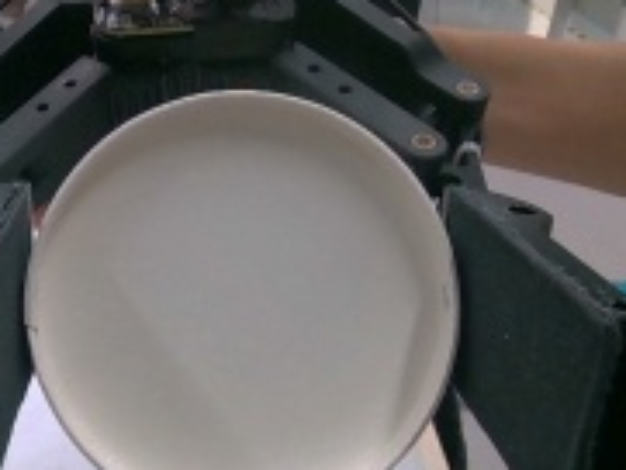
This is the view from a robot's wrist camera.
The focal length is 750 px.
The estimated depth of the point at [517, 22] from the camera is 3901 mm.
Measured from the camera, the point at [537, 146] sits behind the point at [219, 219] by 233 mm.
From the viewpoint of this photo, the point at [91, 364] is 85 mm away.
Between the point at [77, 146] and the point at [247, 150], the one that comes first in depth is the point at [247, 150].
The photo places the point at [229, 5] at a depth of 178 mm.
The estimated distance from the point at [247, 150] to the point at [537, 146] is 253 mm.
